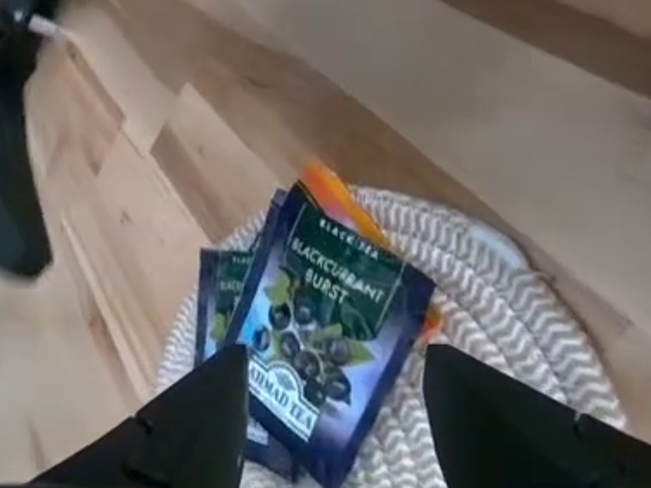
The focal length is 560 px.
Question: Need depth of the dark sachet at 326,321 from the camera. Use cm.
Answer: 17.1

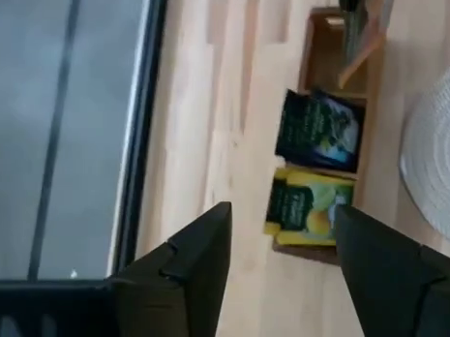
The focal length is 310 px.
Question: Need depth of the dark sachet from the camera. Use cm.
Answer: 29.6

